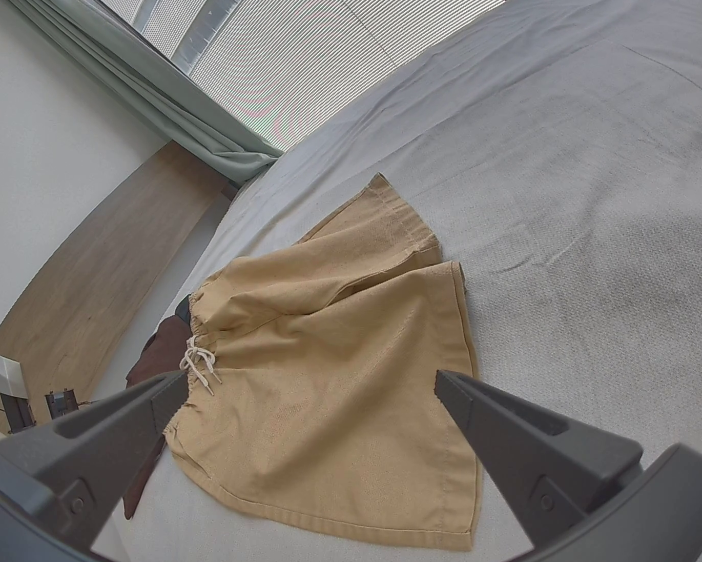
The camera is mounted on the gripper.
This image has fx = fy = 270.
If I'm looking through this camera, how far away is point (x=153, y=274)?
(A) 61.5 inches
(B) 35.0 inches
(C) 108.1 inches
(B)

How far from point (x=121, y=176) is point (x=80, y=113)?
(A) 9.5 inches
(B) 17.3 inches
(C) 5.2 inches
(B)

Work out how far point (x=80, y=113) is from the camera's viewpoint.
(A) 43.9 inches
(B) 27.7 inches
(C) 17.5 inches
(B)

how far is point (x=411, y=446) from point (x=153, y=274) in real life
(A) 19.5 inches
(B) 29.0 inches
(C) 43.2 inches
(C)

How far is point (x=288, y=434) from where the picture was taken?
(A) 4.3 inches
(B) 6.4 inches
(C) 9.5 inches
(C)

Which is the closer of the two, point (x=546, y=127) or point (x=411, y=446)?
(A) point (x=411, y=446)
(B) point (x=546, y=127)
(A)

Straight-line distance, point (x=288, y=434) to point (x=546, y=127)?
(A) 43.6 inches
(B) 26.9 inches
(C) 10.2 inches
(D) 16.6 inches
(D)

